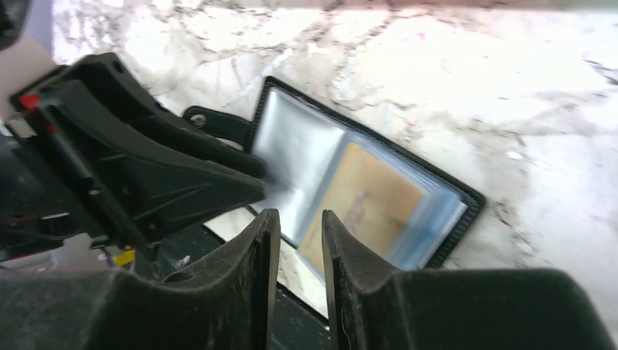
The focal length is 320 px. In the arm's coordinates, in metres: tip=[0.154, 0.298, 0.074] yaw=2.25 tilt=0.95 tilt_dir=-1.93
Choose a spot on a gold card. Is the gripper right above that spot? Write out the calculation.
Gold card: at (372, 197)
Where the gripper would land: (351, 201)
Error right in the image ≈ 0.014 m
Error up in the image ≈ 0.004 m
Image right, in the arm's axes = (cos(yaw), sin(yaw)) = (cos(2.25), sin(2.25)) = (-0.628, 0.778)
Image up, in the arm's axes = (-sin(yaw), cos(yaw)) = (-0.778, -0.628)
Move = error right × image right + error up × image up = 0.014 × (-0.628, 0.778) + 0.004 × (-0.778, -0.628) = (-0.012, 0.008) m
Goal = tip + move = (0.154, 0.298) + (-0.012, 0.008) = (0.142, 0.306) m
Length of the move = √((-0.012)² + 0.008²) = 0.014 m
Lined up (within 0.02 m)? 0.014 < 0.02, so yes
